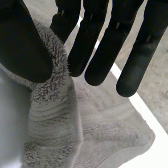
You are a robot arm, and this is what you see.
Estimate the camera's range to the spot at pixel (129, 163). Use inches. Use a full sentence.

The spot at pixel (129, 163) has a depth from the camera of 9.6 in.

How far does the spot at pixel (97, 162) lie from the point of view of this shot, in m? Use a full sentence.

In this image, the depth of the spot at pixel (97, 162) is roughly 0.189 m.

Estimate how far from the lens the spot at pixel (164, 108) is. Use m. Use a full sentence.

The camera sees the spot at pixel (164, 108) at a depth of 0.568 m.

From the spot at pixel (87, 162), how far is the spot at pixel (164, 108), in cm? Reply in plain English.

Straight-line distance, the spot at pixel (87, 162) to the spot at pixel (164, 108): 46.7 cm.

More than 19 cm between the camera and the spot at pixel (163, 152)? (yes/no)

yes

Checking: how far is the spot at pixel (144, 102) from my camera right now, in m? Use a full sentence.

Along the camera's viewing axis, the spot at pixel (144, 102) is 0.596 m out.

